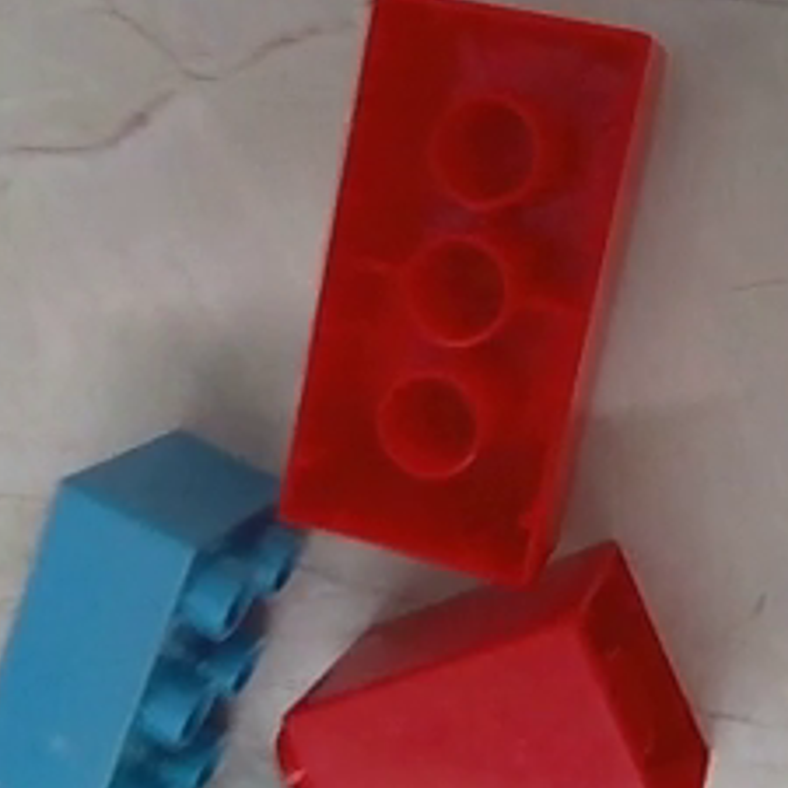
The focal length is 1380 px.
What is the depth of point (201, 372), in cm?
19.1
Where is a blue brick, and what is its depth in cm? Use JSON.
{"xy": [134, 646], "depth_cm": 16.3}
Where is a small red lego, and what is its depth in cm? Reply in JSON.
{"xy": [499, 758], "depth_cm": 15.2}
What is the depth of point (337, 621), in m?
0.190
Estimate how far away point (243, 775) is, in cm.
19.7
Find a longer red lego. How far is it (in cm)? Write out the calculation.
Location: (499, 117)
Edge pixels: (414, 554), (522, 11)
Apparent size = sqrt((522 - 414)^2 + (554 - 11)^2) = 554 px
Actual size ≈ 6.3 cm
Depth = focal length * actual size / apparent size = 1380 * 6.3 / 554 = 15.7 cm
